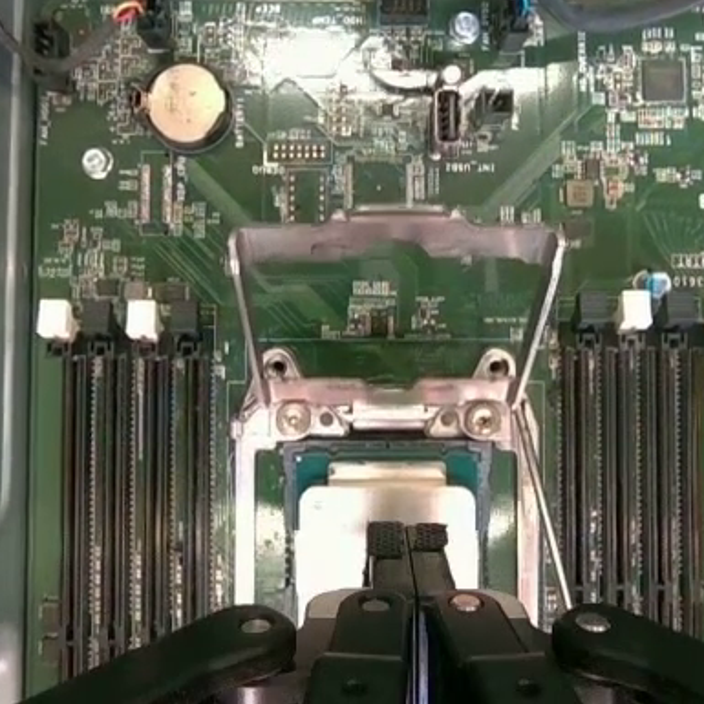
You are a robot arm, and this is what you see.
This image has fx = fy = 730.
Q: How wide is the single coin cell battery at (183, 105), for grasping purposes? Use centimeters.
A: The real-world width of the single coin cell battery at (183, 105) is close to 2.2 cm.
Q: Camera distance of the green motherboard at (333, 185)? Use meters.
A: The distance between the lens and the green motherboard at (333, 185) is 0.186 m.
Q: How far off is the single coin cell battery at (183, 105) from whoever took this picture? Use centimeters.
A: The depth of the single coin cell battery at (183, 105) is 18.0 cm.
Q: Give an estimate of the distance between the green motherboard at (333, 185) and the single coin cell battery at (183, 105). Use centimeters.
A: The real-world distance between the green motherboard at (333, 185) and the single coin cell battery at (183, 105) is approximately 4.2 cm.
